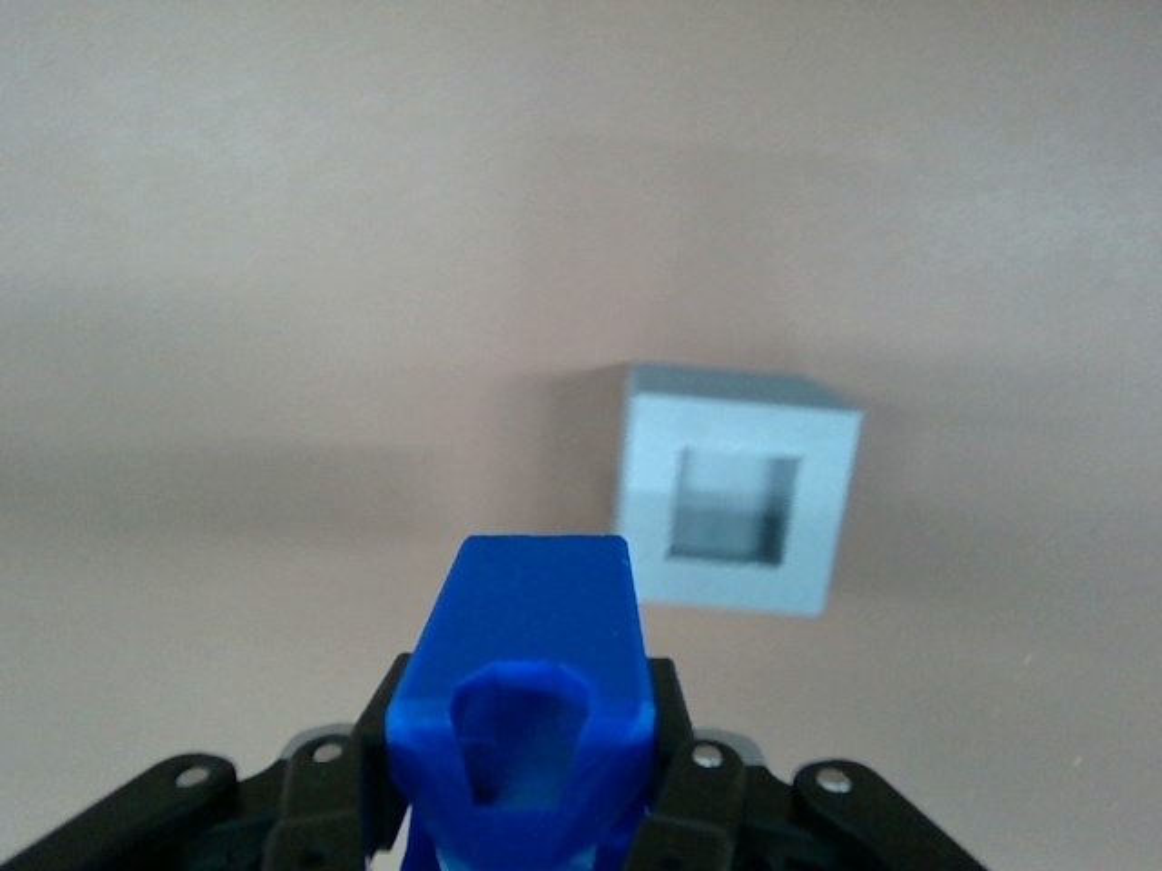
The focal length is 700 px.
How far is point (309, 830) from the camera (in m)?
0.082
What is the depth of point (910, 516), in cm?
37.2
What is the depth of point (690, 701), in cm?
40.3
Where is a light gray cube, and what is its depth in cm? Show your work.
Location: (736, 458)
Endpoints: (620, 479), (844, 499)
Apparent size = sqrt((844 - 620)**2 + (499 - 479)**2) = 225 px
Actual size ~ 9.3 cm
Depth = focal length * actual size / apparent size = 700 * 9.3 / 225 = 28.9 cm
